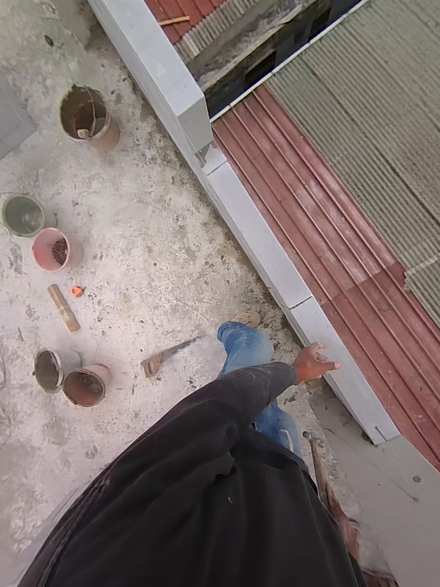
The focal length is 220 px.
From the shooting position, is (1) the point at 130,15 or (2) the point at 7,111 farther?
(2) the point at 7,111

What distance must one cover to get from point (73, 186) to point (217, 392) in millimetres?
1567

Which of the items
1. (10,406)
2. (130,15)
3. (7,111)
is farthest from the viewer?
(10,406)

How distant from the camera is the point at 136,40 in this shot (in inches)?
24.55

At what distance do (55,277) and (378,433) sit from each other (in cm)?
185.1

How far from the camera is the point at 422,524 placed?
569 mm

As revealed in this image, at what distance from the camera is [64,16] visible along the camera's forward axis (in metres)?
1.157

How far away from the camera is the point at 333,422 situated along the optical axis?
3.354 feet

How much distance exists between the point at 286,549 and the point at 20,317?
5.929ft

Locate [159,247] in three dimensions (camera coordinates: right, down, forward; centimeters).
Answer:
(-36.5, -27.9, 131.7)

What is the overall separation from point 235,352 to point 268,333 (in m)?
0.578

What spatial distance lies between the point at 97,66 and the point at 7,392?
81.82 inches

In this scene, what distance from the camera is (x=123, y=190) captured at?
131.6 centimetres

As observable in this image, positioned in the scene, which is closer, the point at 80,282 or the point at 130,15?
the point at 130,15

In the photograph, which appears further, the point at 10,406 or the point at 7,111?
the point at 10,406

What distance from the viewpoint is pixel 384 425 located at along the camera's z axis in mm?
810

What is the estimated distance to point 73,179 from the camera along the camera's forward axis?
134.5cm

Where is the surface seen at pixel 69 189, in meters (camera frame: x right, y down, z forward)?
(-0.935, -0.645, 1.350)

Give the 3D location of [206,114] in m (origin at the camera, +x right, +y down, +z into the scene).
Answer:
(-0.042, -0.562, 0.683)

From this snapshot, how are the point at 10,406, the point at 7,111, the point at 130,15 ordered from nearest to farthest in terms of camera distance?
1. the point at 130,15
2. the point at 7,111
3. the point at 10,406

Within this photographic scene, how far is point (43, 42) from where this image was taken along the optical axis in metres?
1.277

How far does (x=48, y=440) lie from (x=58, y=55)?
93.12 inches

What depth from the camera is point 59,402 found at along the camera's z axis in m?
1.387
